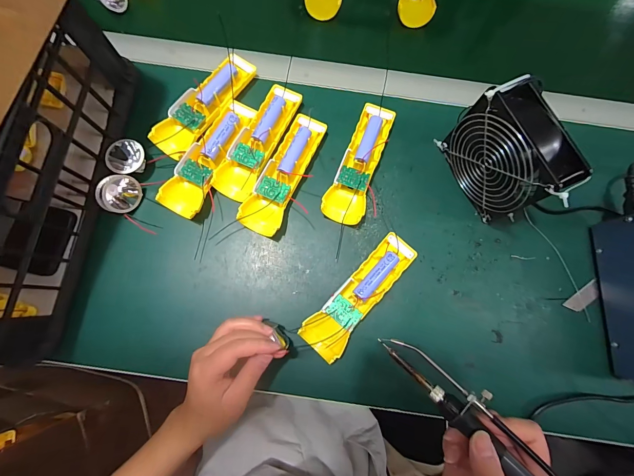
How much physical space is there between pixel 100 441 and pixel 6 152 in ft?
1.68

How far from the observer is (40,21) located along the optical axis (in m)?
0.26

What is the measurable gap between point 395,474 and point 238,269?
34.1 cm

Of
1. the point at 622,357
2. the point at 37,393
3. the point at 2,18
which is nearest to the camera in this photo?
the point at 2,18

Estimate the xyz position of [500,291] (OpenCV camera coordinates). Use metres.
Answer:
(0.227, 0.065, 0.373)

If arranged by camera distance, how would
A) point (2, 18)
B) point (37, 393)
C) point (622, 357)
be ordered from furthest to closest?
point (37, 393) → point (622, 357) → point (2, 18)

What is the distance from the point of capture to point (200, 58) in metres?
0.43

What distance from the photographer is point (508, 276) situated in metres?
0.38

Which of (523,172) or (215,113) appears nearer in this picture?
(523,172)

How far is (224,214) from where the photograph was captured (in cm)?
38.6

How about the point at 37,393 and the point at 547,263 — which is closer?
the point at 547,263

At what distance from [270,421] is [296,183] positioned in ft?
1.07

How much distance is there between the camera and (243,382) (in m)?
0.28

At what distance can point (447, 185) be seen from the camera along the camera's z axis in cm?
40.1

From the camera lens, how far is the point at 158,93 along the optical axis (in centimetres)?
42.0

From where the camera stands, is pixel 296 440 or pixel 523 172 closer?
pixel 523 172

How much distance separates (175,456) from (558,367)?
0.43 m

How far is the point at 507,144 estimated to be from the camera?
1.014 ft

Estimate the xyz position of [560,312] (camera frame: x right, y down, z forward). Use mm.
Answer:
(292, 89, 364)

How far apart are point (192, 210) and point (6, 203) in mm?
161

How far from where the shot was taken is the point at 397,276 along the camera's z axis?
1.175 ft

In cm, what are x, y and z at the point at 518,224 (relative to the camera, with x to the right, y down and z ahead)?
(25.7, -1.7, 38.7)

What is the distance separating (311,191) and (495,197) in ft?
0.71
